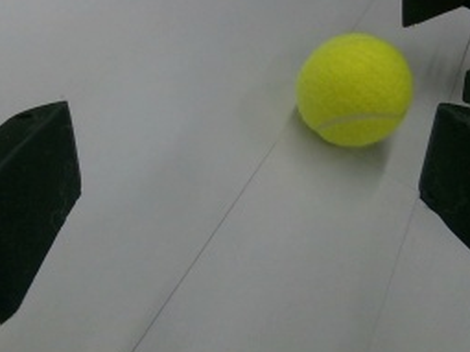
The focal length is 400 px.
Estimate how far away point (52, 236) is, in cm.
8.4
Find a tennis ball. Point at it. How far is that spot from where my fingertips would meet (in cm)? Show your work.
Where the fingertips would meet: at (242, 139), depth ≈ 10.8 cm
Tennis ball: at (352, 87), depth ≈ 21.2 cm
Ahead = object depth - fingertip depth = 21.2 - 10.8 = 10.4 cm
Right of the fingertips ≈ 6.3 cm
Down from the fingertips ≈ -3.2 cm
Total distance = √(ahead² + right² + down²) = √(10.4² + 6.3² + (-3.2)²) = 12.6 cm
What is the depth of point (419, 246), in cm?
22.9
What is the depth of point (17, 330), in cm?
16.5
